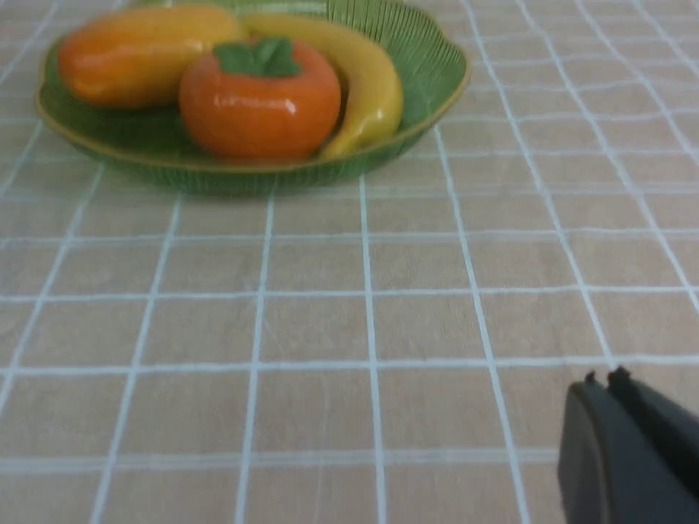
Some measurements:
Which one is less deep in the scene, the surface at x=619, y=108 or the surface at x=105, y=305?
A: the surface at x=105, y=305
B: the surface at x=619, y=108

A

please estimate depth for the surface at x=612, y=94
A: 30.0 centimetres
B: 42.6 centimetres

B

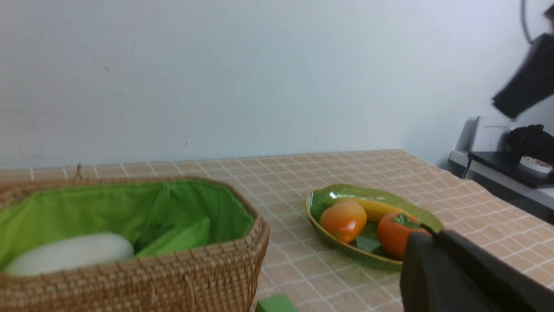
Which one is less deep in the scene, the surface at x=487, y=51 or the surface at x=381, y=212?
A: the surface at x=487, y=51
B: the surface at x=381, y=212

B

please estimate depth for the surface at x=221, y=73
A: 79.0 centimetres
B: 775.1 centimetres
C: 169.1 centimetres
D: 362.0 centimetres

A

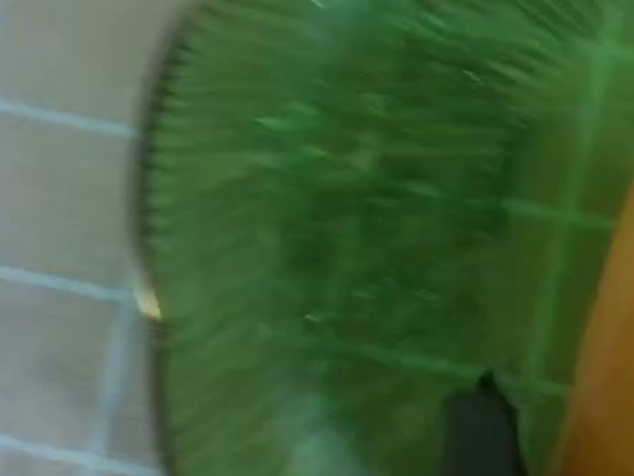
please estimate depth for the surface at x=548, y=203
A: 52.6 centimetres
B: 28.8 centimetres

B

